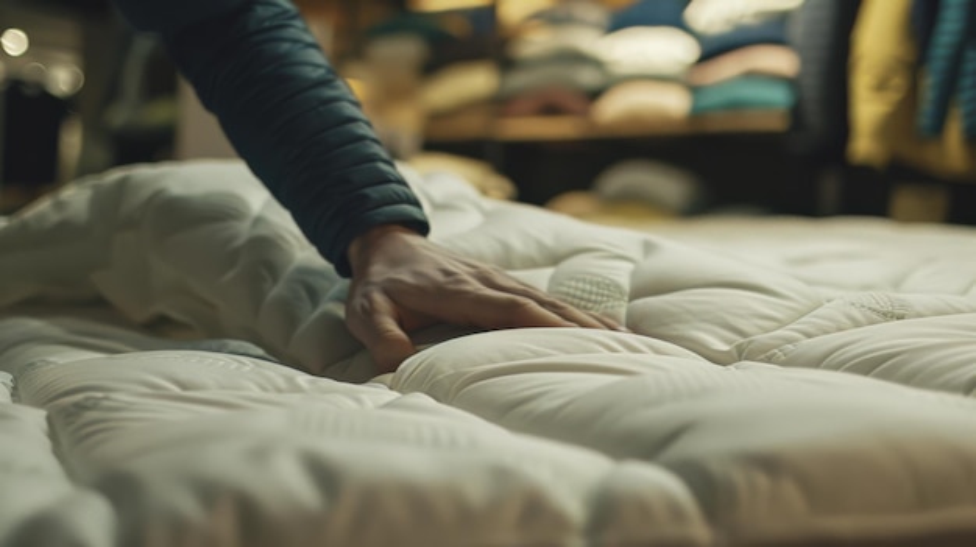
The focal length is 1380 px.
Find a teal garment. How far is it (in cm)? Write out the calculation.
Position in the image: (744, 95)
Edge pixels: (693, 98), (795, 91)
Apparent size = sqrt((795 - 693)^2 + (98 - 91)^2) = 102 px
Physical size ≈ 26.8 cm
Distance from the camera = focal length * physical size / apparent size = 1380 * 26.8 / 102 = 362.6 cm
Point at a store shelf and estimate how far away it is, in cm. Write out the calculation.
Position in the image: (591, 130)
Edge pixels: (426, 130), (788, 123)
Apparent size = sqrt((788 - 426)^2 + (130 - 123)^2) = 362 px
Physical size ≈ 108.2 cm
Distance from the camera = focal length * physical size / apparent size = 1380 * 108.2 / 362 = 412.5 cm
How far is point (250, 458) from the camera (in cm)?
85.4
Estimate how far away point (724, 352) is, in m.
1.183
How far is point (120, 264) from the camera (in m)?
1.494
